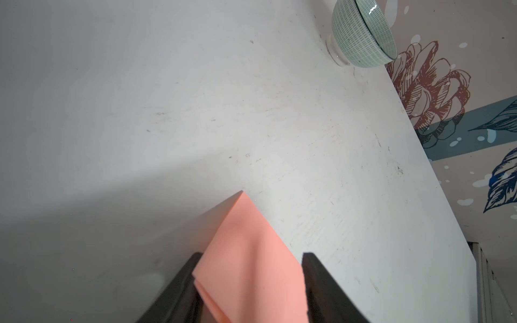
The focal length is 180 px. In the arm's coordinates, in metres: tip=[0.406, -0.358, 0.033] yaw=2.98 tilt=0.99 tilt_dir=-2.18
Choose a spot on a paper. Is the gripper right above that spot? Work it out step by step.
Paper: at (248, 273)
Where the gripper would land: (252, 259)
Gap right in the image ≈ -0.003 m
Gap up in the image ≈ -0.006 m
Image right, in the arm's axes = (cos(yaw), sin(yaw)) = (cos(2.98), sin(2.98)) = (-0.987, 0.161)
Image up, in the arm's axes = (-sin(yaw), cos(yaw)) = (-0.161, -0.987)
Move = gap right × image right + gap up × image up = -0.003 × (-0.987, 0.161) + (-0.006) × (-0.161, -0.987) = (0.004, 0.005) m
New position = tip + move = (0.406, -0.358) + (0.004, 0.005) = (0.410, -0.353) m
Distance to move = √(0.004² + 0.005²) = 0.006 m
Lined up (within 0.02 m)? 0.006 < 0.02, so yes
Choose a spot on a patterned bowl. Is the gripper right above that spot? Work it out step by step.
Patterned bowl: at (359, 41)
Where the gripper would land: (252, 259)
Gap right in the image ≈ 0.136 m
Gap up in the image ≈ 0.220 m
Image right, in the arm's axes = (cos(yaw), sin(yaw)) = (cos(2.98), sin(2.98)) = (-0.987, 0.161)
Image up, in the arm's axes = (-sin(yaw), cos(yaw)) = (-0.161, -0.987)
Move = gap right × image right + gap up × image up = 0.136 × (-0.987, 0.161) + 0.220 × (-0.161, -0.987) = (-0.170, -0.195) m
New position = tip + move = (0.406, -0.358) + (-0.170, -0.195) = (0.236, -0.553) m
Distance to move = √((-0.170)² + (-0.195)²) = 0.259 m
Lined up (within 0.02 m)? 0.259 ≥ 0.02, so no
